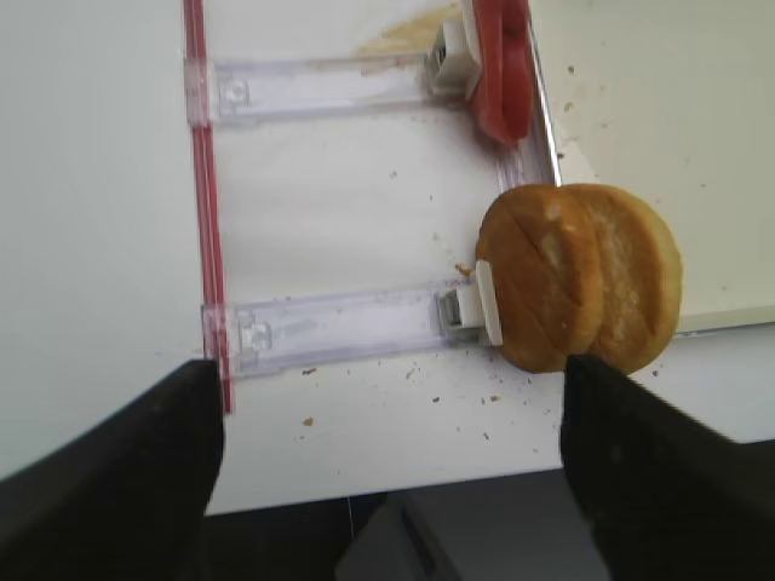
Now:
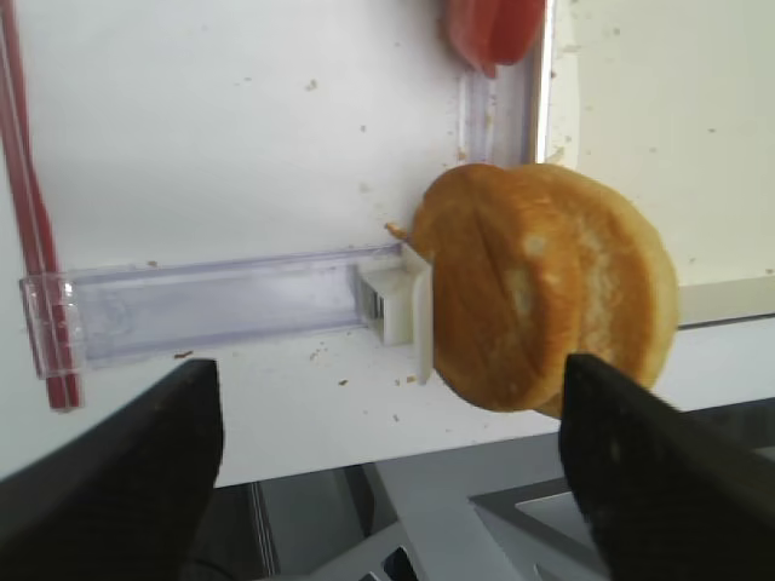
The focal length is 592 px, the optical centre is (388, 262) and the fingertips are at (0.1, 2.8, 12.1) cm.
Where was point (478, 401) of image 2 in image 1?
[544, 364]
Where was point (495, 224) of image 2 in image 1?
[527, 213]
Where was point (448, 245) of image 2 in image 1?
[500, 247]
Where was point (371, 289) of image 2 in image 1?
[448, 299]
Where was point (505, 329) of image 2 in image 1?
[548, 283]
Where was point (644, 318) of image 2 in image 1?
[651, 254]
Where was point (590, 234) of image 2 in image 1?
[598, 213]
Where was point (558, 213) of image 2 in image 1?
[569, 195]
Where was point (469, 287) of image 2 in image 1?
[518, 270]
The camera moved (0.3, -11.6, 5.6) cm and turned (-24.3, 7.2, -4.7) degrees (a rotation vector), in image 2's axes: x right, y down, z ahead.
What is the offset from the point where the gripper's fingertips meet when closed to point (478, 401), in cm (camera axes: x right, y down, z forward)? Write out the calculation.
Match in image 1: (544, 364)
Lens distortion: small
Without the rotation = (544, 364) rotated by (24.3, -7.2, 4.7) degrees = (469, 119)
Disparity in y = 119 − 401 = -282 px
Pixels from centre = 119 − 262 = -143 px
Depth = (focal length × move down − pixels from centre × move ahead) ÷ disparity = (592 × (-11.6) − (-143) × 5.6) ÷ (-282) = (-6867.2 − (-800.8)) ÷ (-282) = -6066.4 ÷ (-282) = 21.5 cm
Right of the camera = (x − centre x) × depth ÷ focal length = (478 − 388) × 21.5 ÷ 592 = 3.3 cm
Down from the camera = (y − centre y) × depth ÷ focal length = (401 − 262) × 21.5 ÷ 592 = 5.0 cm
From the fingertips = (right, down, depth) − fingertips = (3.3, 5.0, 21.5) − (0.1, 2.8, 12.1) = (3.2, 2.2, 9.4) cm
Between the fingers? no
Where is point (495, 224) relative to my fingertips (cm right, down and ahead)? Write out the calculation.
Match in image 1: (527, 213)
Lens distortion: small
Without the rotation = (527, 213) rotated by (24.3, -7.2, 4.7) degrees = (478, -51)
Disparity in y = -51 − 224 = -275 px
Pixels from centre = -51 − 262 = -313 px
Depth = (focal length × move down − pixels from centre × move ahead) ÷ disparity = (592 × (-11.6) − (-313) × 5.6) ÷ (-275) = (-6867.2 − (-1752.8)) ÷ (-275) = -5114.4 ÷ (-275) = 18.6 cm
Right of the camera = (x − centre x) × depth ÷ focal length = (495 − 388) × 18.6 ÷ 592 = 3.4 cm
Down from the camera = (y − centre y) × depth ÷ focal length = (224 − 262) × 18.6 ÷ 592 = -1.2 cm
From the fingertips = (right, down, depth) − fingertips = (3.4, -1.2, 18.6) − (0.1, 2.8, 12.1) = (3.3, -4.0, 6.5) cm
Between the fingers? no
